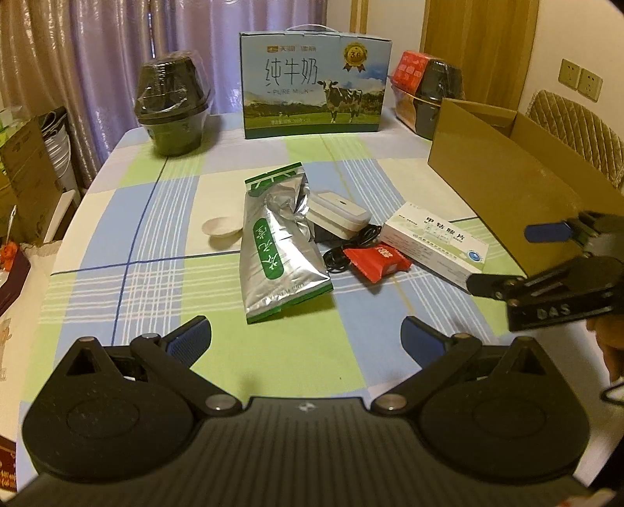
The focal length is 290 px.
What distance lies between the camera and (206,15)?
3.145ft

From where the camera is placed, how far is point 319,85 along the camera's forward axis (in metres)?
0.46

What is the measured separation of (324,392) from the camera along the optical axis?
0.21 metres

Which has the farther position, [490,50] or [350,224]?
[490,50]

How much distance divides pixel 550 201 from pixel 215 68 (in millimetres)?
1423

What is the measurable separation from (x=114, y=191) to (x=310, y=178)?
0.32 meters

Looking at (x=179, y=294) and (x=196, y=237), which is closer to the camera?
(x=179, y=294)

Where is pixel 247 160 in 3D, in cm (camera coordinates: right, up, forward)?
(-9.8, 14.3, 45.1)

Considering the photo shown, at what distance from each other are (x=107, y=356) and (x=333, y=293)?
22.5cm

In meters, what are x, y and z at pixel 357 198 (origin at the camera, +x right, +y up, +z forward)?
(0.067, 0.068, 0.389)

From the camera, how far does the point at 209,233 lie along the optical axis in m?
0.30

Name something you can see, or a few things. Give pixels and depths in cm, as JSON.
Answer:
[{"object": "white medicine box", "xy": [437, 243], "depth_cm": 28.9}, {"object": "red packet", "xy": [377, 260], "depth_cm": 27.4}, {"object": "desk", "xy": [129, 281], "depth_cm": 27.1}, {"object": "open cardboard box", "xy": [507, 195], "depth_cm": 30.7}, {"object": "silver foil pouch", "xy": [277, 250], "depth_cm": 26.6}, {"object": "dark wrapped pot", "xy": [174, 109], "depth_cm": 38.3}]

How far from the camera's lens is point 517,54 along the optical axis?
61.6 cm

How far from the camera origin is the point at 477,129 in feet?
1.08

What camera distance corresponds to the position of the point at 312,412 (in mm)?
57

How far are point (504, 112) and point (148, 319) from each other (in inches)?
25.25

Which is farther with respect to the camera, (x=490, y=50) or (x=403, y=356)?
(x=490, y=50)

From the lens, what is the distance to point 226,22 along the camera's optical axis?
39.56 inches
